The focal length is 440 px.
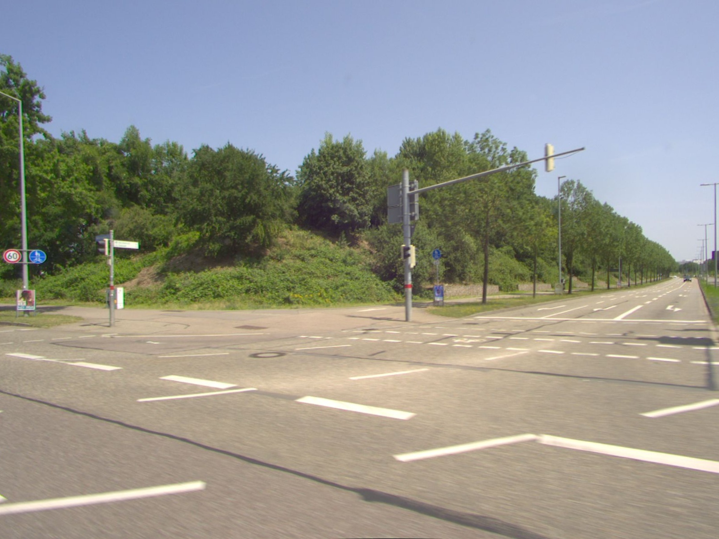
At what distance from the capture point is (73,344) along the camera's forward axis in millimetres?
12171

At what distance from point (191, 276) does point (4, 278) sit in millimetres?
20868

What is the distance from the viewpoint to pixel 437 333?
13.5 meters

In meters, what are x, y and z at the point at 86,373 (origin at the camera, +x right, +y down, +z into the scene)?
(-4.64, 1.72, 7.79)

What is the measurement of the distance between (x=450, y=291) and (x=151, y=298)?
78.7 ft

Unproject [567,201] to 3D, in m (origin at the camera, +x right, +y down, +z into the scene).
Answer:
(20.96, -6.54, 43.26)

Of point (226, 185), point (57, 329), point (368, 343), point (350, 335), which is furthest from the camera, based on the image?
point (226, 185)

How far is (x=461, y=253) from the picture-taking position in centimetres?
4392

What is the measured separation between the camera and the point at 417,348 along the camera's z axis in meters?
10.1

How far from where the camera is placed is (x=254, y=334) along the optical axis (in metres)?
14.5

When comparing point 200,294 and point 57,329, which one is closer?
point 57,329

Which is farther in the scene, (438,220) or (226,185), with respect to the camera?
(226,185)

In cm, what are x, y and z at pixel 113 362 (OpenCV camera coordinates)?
(-480, 177, 895)

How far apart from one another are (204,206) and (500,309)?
64.5 ft

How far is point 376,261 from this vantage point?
3678cm

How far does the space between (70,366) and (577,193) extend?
43.5 m

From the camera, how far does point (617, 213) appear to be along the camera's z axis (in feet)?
168

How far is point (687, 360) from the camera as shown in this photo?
789cm

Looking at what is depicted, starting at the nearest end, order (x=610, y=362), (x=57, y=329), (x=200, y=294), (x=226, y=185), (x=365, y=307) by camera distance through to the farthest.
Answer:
(x=610, y=362), (x=57, y=329), (x=365, y=307), (x=200, y=294), (x=226, y=185)

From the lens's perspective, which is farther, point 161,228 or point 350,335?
point 161,228

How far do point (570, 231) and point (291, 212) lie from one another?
29.4m

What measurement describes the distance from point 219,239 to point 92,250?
17346 millimetres

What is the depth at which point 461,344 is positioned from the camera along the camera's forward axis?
35.2ft
